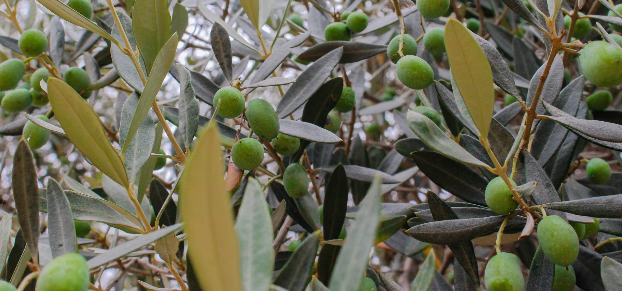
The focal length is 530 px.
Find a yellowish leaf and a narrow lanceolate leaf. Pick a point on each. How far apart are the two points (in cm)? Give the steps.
Yellowish leaf: pixel (471, 74), depth ≈ 22.5 cm
Narrow lanceolate leaf: pixel (26, 194), depth ≈ 22.3 cm
Difference across the image ≈ 19.3 cm
Depth difference = 22.5 - 22.3 = 0.2 cm
Straight-line distance = sqrt(difference across the image^2 + depth difference^2) = sqrt(19.3^2 + 0.2^2) = 19.3 cm
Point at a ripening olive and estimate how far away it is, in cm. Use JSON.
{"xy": [558, 240], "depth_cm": 23.0}
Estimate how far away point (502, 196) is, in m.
0.257
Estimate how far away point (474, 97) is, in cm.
22.8
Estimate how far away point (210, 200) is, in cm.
15.0
